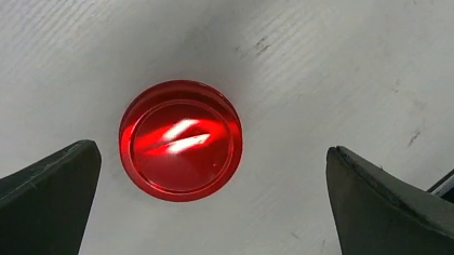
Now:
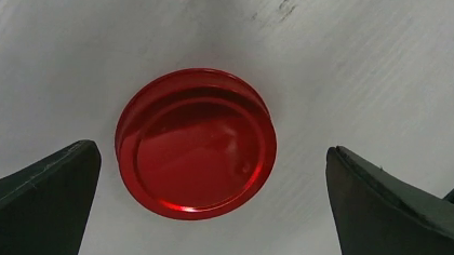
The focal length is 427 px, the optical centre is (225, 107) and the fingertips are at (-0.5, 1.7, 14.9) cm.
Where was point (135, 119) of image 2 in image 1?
[137, 110]
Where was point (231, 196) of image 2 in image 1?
[203, 185]
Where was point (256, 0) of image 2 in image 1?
[240, 36]
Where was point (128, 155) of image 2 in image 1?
[127, 138]
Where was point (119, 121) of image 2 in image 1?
[125, 112]
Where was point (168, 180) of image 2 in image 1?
[155, 164]
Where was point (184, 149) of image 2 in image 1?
[171, 140]
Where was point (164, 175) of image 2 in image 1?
[153, 159]
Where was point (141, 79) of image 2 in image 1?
[146, 82]
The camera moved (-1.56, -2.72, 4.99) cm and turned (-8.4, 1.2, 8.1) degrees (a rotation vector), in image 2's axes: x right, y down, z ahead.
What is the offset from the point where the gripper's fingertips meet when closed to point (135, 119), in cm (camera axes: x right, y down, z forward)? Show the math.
In image 1: (137, 110)
Lens distortion: small
Without the rotation = (137, 110) rotated by (8.4, -1.2, -8.1) degrees = (124, 60)
Disparity in y = 60 - 119 = -59 px
Pixels from centre = 60 - 107 = -47 px
Depth = (focal length · move down - pixels from centre · move ahead) / disparity = (427 · (-2.72) - (-47) · 4.99) / (-59) = (-1161.44 - (-234.53)) / (-59) = -926.91 / (-59) = 15.7 cm
Right of the camera = (x - centre x) · depth / focal length = (135 - 225) · 15.7 / 427 = -3.3 cm
Down from the camera = (y - centre y) · depth / focal length = (119 - 107) · 15.7 / 427 = 0.4 cm
Offset = (right, down, depth) - fingertips = (-3.3, 0.4, 15.7) - (-0.5, 1.7, 14.9) = (-2.8, -1.3, 0.8) cm
Is that point where the fingertips would close? maybe
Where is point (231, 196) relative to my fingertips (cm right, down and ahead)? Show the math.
In image 1: (203, 185)
Lens distortion: small
Without the rotation = (203, 185) rotated by (8.4, -1.2, -8.1) degrees = (201, 125)
Disparity in y = 125 - 196 = -71 px
Pixels from centre = 125 - 107 = 18 px
Depth = (focal length · move down - pixels from centre · move ahead) / disparity = (427 · (-2.72) - 18 · 4.99) / (-71) = (-1161.44 - 89.82) / (-71) = -1251.26 / (-71) = 17.6 cm
Right of the camera = (x - centre x) · depth / focal length = (231 - 225) · 17.6 / 427 = 0.2 cm
Down from the camera = (y - centre y) · depth / focal length = (196 - 107) · 17.6 / 427 = 3.7 cm
Offset = (right, down, depth) - fingertips = (0.2, 3.7, 17.6) - (-0.5, 1.7, 14.9) = (0.7, 2.0, 2.7) cm
Is that point where the fingertips would close? no
